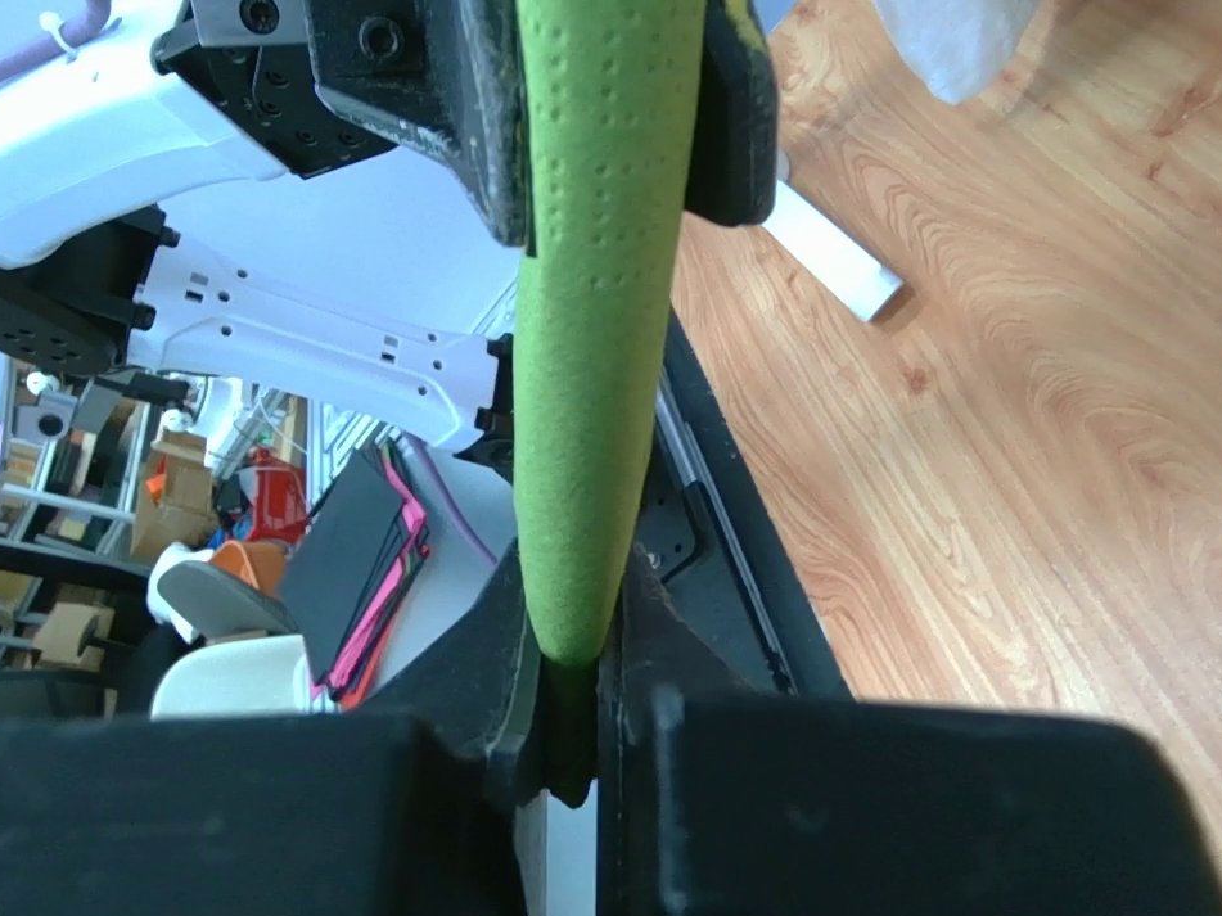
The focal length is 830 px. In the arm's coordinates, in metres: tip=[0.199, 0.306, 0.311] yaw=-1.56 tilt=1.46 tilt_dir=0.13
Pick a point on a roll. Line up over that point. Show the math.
Roll: at (595, 348)
Spot straight below the gripper: (1147, 754)
Offset right in the image ≈ 0.064 m, after correcting for the viewing angle (in raw pixels, the point is left of the landing spot)
Offset up in the image ≈ -0.018 m, after correcting for the viewing angle (in raw pixels, the point is above the landing spot)
Image right, in the arm's axes = (cos(yaw), sin(yaw)) = (cos(-1.56), sin(-1.56)) = (0.011, -1.000)
Image up, in the arm's axes = (-sin(yaw), cos(yaw)) = (1.000, 0.011)
Move = offset right × image right + offset up × image up = 0.064 × (0.011, -1.000) + (-0.018) × (1.000, 0.011) = (-0.017, -0.064) m
Goal = tip + move = (0.199, 0.306) + (-0.017, -0.064) = (0.182, 0.242) m
Length of the move = √((-0.017)² + (-0.064)²) = 0.066 m
Lined up before moving (within 0.02 m)? 0.066 ≥ 0.02, so no
